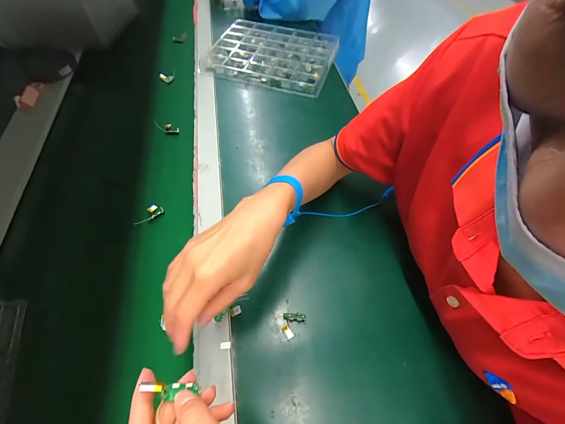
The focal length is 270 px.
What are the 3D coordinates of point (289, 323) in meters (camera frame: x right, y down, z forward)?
(0.009, 0.143, 0.345)

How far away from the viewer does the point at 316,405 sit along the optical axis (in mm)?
301

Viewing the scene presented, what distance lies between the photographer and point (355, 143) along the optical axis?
0.348 m

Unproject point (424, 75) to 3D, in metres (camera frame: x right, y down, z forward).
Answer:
(0.138, -0.133, 0.262)

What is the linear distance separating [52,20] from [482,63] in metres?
0.948

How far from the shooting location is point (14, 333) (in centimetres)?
34.3

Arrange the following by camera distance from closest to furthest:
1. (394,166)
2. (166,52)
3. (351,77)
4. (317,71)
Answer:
(394,166)
(317,71)
(166,52)
(351,77)

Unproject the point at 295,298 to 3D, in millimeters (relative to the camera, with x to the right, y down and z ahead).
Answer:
(18, 118, 365)

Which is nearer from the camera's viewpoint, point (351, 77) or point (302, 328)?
point (302, 328)

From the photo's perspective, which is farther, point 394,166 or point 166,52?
point 166,52

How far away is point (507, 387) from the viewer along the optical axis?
0.755ft

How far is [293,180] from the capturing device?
1.029 feet

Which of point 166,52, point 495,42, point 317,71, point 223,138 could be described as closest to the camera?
point 495,42

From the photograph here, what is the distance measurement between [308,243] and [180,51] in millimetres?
708

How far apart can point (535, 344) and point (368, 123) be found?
0.256m

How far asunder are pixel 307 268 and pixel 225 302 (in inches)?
6.59

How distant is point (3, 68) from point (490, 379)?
4.101 ft

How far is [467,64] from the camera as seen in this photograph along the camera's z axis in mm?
222

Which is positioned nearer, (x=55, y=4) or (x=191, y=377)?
(x=191, y=377)

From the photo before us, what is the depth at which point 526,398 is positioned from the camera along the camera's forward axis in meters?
0.213

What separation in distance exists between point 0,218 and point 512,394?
102.3 cm

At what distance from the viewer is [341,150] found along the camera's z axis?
368mm

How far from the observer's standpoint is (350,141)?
0.356m
